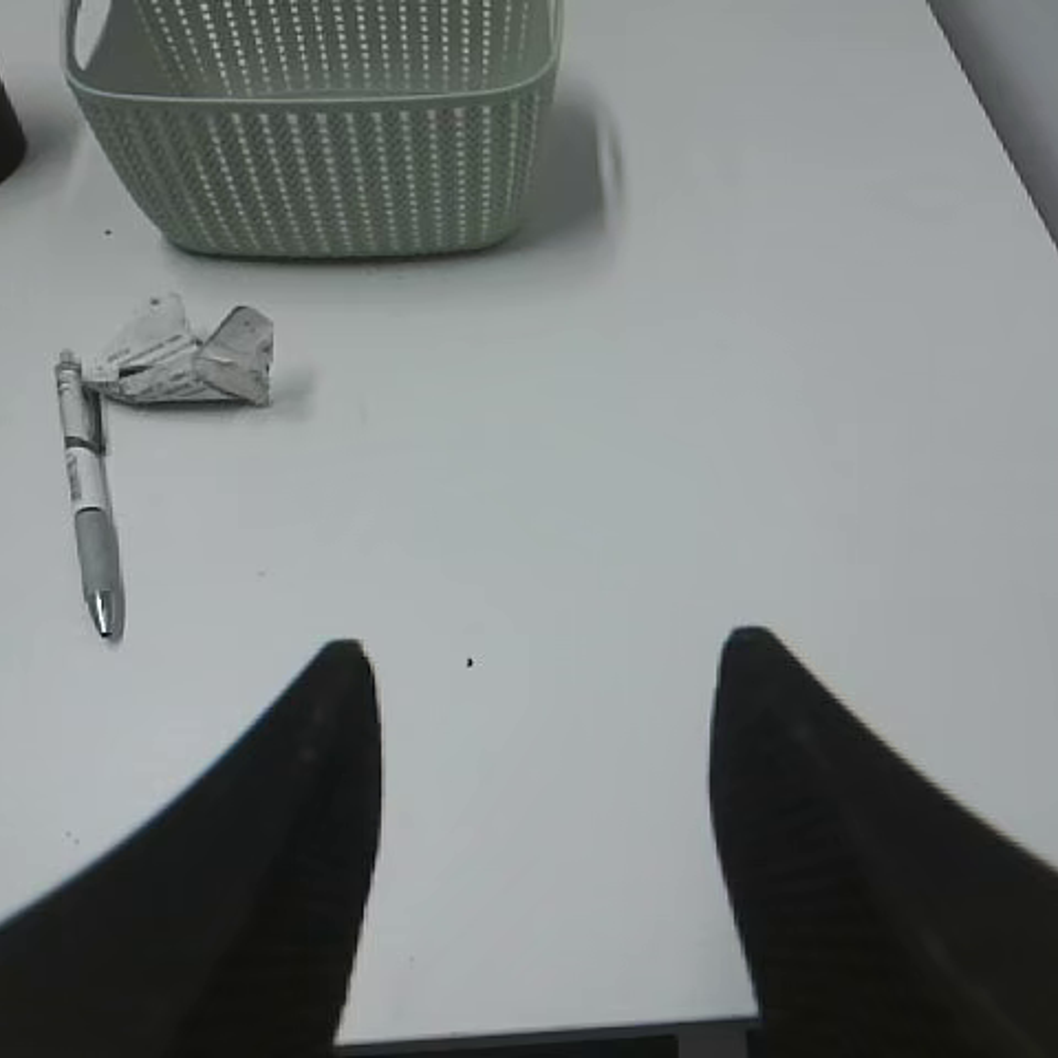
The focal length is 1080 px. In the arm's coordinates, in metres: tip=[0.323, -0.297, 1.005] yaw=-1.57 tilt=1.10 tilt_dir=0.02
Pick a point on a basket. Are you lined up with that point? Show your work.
Basket: pixel (314, 122)
Spot straight below the gripper: below the image
Offset right in the image ≈ -0.091 m
Offset up in the image ≈ 0.329 m
Image right, in the arm's axes = (cos(yaw), sin(yaw)) = (cos(-1.57), sin(-1.57)) = (0.001, -1.000)
Image up, in the arm's axes = (-sin(yaw), cos(yaw)) = (1.000, 0.001)
Move = offset right * image right + offset up * image up = -0.091 * (0.001, -1.000) + 0.329 * (1.000, 0.001) = (0.329, 0.091) m
Goal = tip + move = (0.323, -0.297) + (0.329, 0.091) = (0.652, -0.206) m
Distance to move = sqrt(0.329^2 + 0.091^2) = 0.341 m
Lined up (within 0.02 m)? 0.341 >= 0.02, so no
